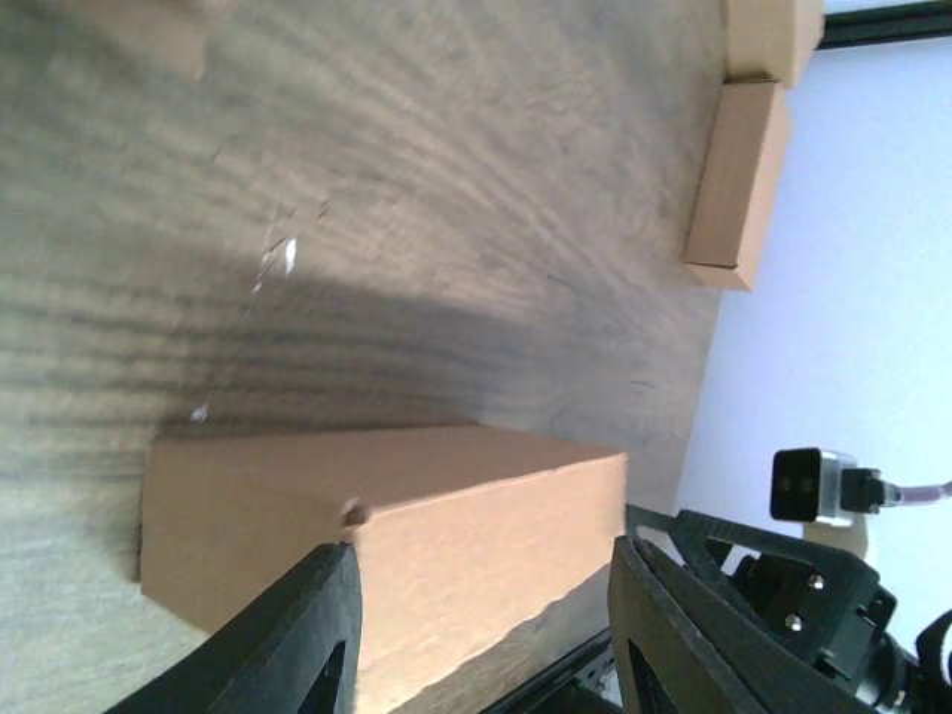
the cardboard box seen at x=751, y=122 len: 19.7 cm
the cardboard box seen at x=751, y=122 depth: 54.9 cm
